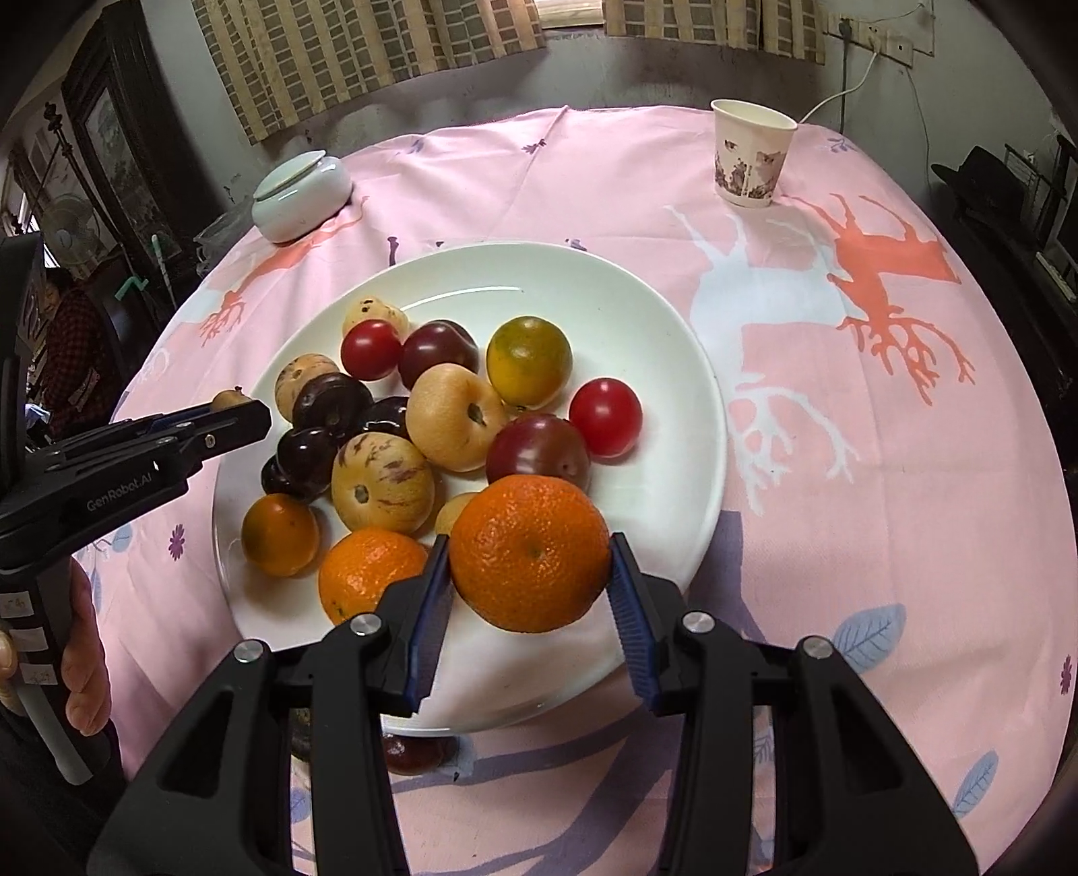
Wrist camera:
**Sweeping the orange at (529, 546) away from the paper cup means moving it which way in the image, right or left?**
Left

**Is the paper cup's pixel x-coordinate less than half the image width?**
No

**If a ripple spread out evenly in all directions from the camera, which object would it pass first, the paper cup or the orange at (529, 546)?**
The orange

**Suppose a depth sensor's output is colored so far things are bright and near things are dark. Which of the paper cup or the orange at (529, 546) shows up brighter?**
The paper cup

